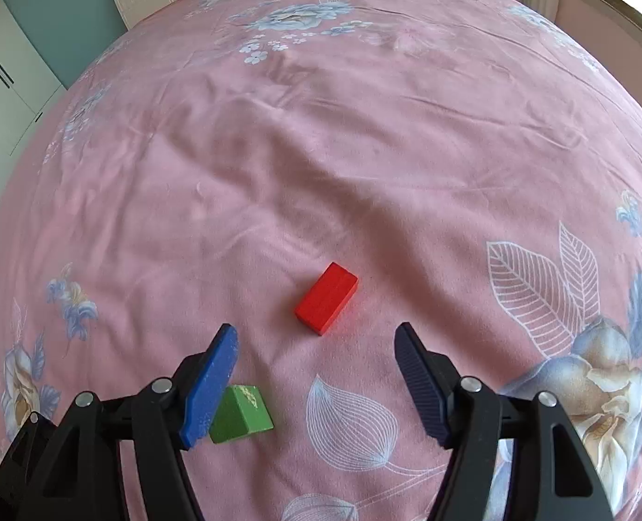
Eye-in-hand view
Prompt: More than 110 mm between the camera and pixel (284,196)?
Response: Yep

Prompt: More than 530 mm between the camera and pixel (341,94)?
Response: Nope

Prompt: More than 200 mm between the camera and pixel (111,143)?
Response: Yep

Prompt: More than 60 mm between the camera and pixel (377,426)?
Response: Yep

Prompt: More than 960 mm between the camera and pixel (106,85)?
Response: Nope

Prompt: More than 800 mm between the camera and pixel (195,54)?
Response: Nope

